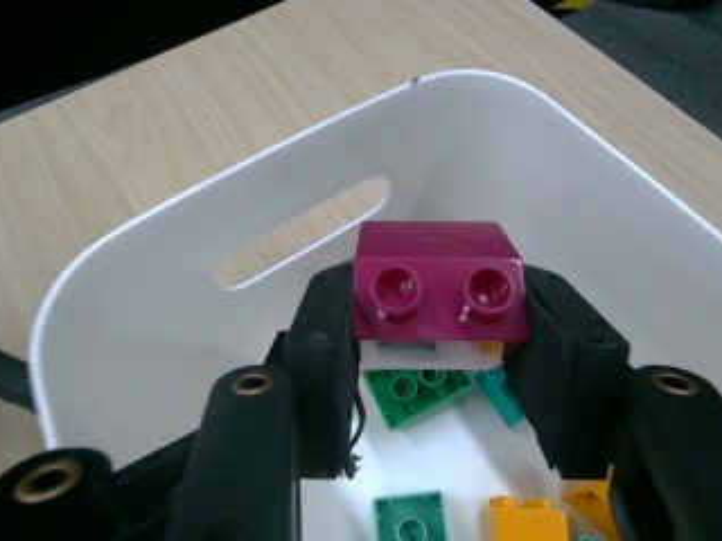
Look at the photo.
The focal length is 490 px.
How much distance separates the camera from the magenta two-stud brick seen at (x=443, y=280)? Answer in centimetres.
That's 8.9cm.
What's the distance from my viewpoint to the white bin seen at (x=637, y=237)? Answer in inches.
Approximately 6.5in.
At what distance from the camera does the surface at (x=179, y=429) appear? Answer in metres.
Close to 0.192m.
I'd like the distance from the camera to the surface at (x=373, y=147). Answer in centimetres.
I'd estimate 18.6cm.
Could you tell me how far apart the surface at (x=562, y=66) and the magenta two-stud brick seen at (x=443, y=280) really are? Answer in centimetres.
Around 36.7cm, point to point.
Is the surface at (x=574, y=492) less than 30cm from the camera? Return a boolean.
True
